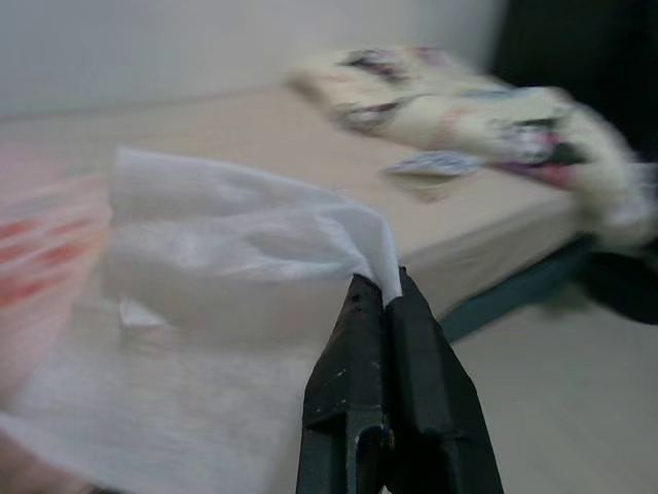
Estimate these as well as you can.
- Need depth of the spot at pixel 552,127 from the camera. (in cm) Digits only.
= 102.1
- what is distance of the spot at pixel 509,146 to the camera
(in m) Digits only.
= 1.003
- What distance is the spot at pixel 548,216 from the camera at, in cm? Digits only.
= 97.6
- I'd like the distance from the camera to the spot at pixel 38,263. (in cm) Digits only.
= 47.6
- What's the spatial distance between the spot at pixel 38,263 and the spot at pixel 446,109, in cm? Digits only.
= 92.2
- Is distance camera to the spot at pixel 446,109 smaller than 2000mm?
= Yep
